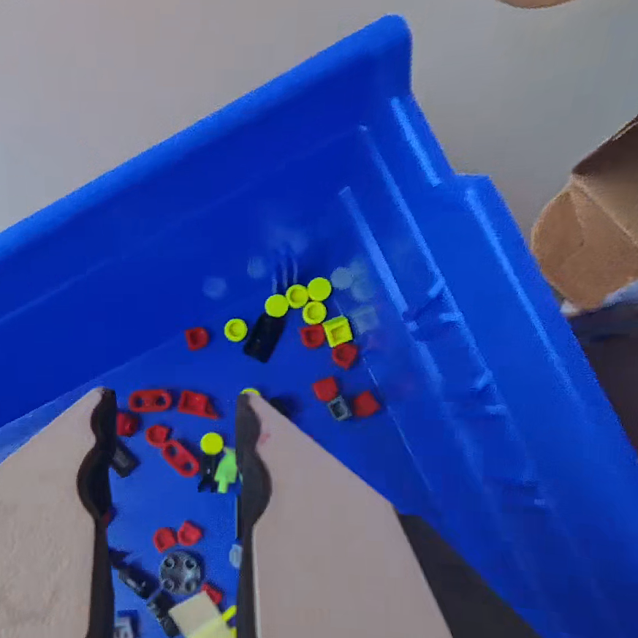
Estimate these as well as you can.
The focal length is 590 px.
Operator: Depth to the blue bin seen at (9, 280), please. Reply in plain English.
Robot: Roughly 0.129 m.
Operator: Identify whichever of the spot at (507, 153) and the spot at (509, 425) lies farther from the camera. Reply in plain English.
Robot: The spot at (507, 153) is deeper.
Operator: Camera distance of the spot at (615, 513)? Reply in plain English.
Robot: Somewhere near 0.118 m.
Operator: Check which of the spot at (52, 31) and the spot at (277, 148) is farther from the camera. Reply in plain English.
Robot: The spot at (52, 31) lies farther out.
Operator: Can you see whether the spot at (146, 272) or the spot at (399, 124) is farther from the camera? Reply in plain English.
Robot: The farther one is the spot at (146, 272).
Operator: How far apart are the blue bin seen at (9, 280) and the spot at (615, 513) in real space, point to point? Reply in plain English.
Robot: roughly 0.133 m
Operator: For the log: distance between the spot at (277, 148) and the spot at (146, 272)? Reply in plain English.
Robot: Best guess: 0.047 m.
